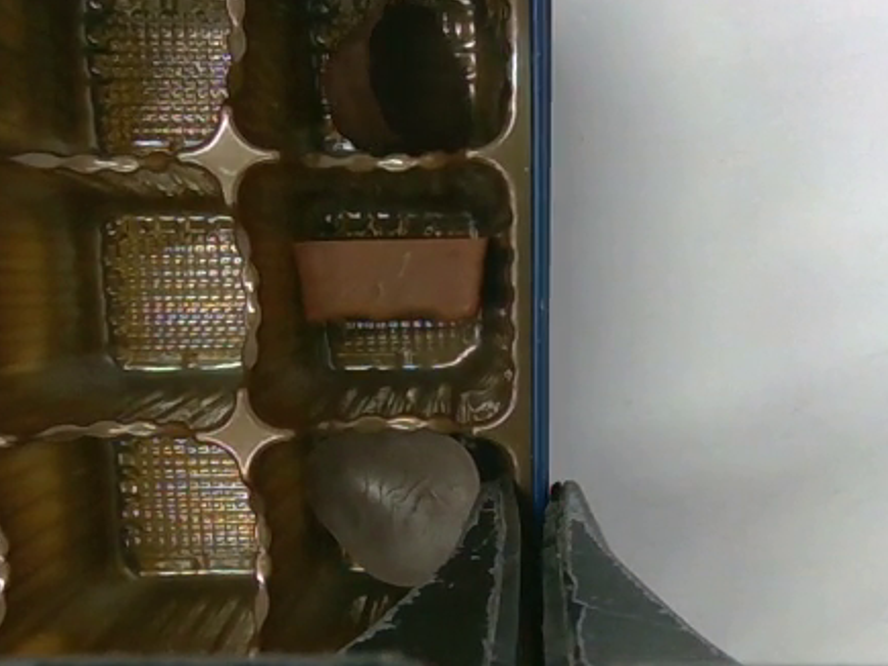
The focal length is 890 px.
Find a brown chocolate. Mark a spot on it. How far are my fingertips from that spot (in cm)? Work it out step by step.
Where the fingertips would meet: pixel (535, 499), depth: about 15.0 cm
Brown chocolate: pixel (372, 278), depth: about 17.0 cm
Ahead = object depth - fingertip depth = 17.0 - 15.0 = 2.0 cm
Right of the fingertips: about -3.2 cm
Down from the fingertips: about -4.0 cm
Straight-line distance = sqrt(ahead^2 + right^2 + down^2) = sqrt(2.0^2 + (-3.2)^2 + (-4.0)^2) = 5.5 cm
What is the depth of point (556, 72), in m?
0.18
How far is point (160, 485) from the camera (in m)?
0.19
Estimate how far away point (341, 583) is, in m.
0.18
